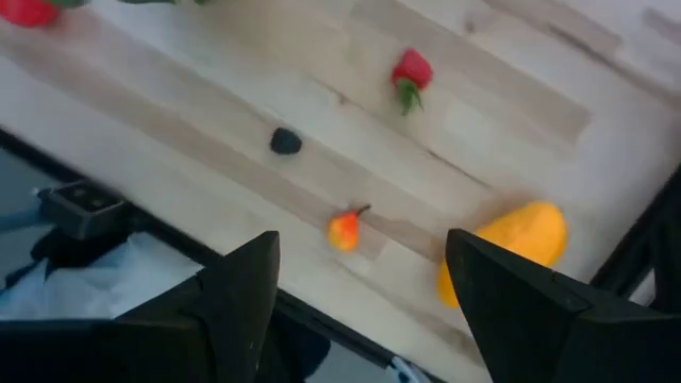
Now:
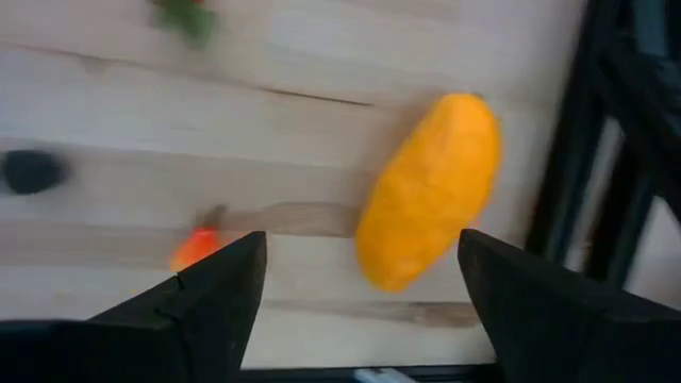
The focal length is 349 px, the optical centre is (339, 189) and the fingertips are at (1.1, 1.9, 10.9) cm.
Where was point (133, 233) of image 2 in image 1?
[312, 199]
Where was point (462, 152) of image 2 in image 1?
[536, 239]
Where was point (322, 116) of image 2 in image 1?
[454, 180]
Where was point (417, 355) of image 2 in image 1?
[442, 369]
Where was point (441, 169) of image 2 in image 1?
[519, 243]
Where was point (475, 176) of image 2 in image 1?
[538, 257]
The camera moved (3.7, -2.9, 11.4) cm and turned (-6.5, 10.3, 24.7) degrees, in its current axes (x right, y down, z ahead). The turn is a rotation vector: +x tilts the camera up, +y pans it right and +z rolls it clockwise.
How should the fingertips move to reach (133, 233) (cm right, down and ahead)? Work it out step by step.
Same point in image 1: (312, 199)
Lens distortion: small
Without the rotation = (312, 199) rotated by (6.5, -10.3, -24.7) degrees = (248, 185)
Parallax in x = 248 - 133 = 115 px
Pixels from centre = 248 - 339 = -91 px
Depth = (focal length * move right - pixels from centre * move ahead) / parallax = (349 * 3.7 - (-91) * 11.4) / 115 = (1291.3 - (-1037.4)) / 115 = 2328.7 / 115 = 20.2 cm
Right of the camera = (x - centre x) * depth / focal length = (133 - 339) * 20.2 / 349 = -11.9 cm
Down from the camera = (y - centre y) * depth / focal length = (233 - 189) * 20.2 / 349 = 2.5 cm
From the fingertips = (right, down, depth) - fingertips = (-11.9, 2.5, 20.2) - (1.1, 1.9, 10.9) = (-13.0, 0.6, 9.3) cm
Between the fingers? no
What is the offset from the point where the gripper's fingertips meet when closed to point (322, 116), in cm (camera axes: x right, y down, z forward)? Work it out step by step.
Same point in image 1: (454, 180)
Lens distortion: small
Without the rotation = (454, 180) rotated by (6.5, -10.3, -24.7) degrees = (369, 109)
Parallax in x = 369 - 322 = 47 px
Pixels from centre = 369 - 339 = 30 px
Depth = (focal length * move right - pixels from centre * move ahead) / parallax = (349 * 3.7 - 30 * 11.4) / 47 = (1291.3 - 342) / 47 = 949.3 / 47 = 20.2 cm
Right of the camera = (x - centre x) * depth / focal length = (322 - 339) * 20.2 / 349 = -1.0 cm
Down from the camera = (y - centre y) * depth / focal length = (116 - 189) * 20.2 / 349 = -4.2 cm
From the fingertips = (right, down, depth) - fingertips = (-1.0, -4.2, 20.2) - (1.1, 1.9, 10.9) = (-2.1, -6.1, 9.3) cm
Between the fingers? no
